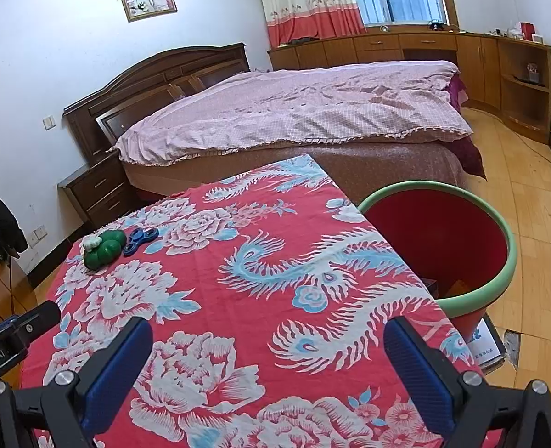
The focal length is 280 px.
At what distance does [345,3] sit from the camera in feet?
8.066

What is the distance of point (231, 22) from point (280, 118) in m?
2.546

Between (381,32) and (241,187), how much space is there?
2936 mm

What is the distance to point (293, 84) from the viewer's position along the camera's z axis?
1.781 metres

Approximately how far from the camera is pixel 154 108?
2.047 m

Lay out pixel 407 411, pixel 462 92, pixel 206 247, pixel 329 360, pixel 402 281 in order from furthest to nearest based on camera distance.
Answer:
1. pixel 462 92
2. pixel 206 247
3. pixel 402 281
4. pixel 329 360
5. pixel 407 411

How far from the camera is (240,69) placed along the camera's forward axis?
2.751 m

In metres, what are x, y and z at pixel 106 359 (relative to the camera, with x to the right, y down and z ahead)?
(-0.055, 0.044, 0.072)

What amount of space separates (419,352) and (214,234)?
1.172 ft

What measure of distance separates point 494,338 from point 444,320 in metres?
0.349

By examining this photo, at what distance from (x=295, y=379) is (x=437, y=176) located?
70.8 cm

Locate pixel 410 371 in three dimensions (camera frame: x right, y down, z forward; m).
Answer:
(0.047, 0.050, 0.080)

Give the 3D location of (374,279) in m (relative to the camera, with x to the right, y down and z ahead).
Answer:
(0.099, 0.054, 0.264)

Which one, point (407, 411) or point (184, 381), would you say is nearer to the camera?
point (407, 411)

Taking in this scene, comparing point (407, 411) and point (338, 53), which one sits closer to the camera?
point (407, 411)

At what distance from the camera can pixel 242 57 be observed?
2.805 metres

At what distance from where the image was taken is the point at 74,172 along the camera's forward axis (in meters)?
1.670

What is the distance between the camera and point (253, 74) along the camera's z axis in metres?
2.560

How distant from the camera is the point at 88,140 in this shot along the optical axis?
174.5 cm

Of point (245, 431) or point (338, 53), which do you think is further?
point (338, 53)

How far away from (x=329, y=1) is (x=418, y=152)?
119.10 inches

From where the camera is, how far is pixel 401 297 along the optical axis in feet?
0.776

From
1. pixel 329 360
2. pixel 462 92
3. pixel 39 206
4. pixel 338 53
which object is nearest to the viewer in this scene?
pixel 329 360
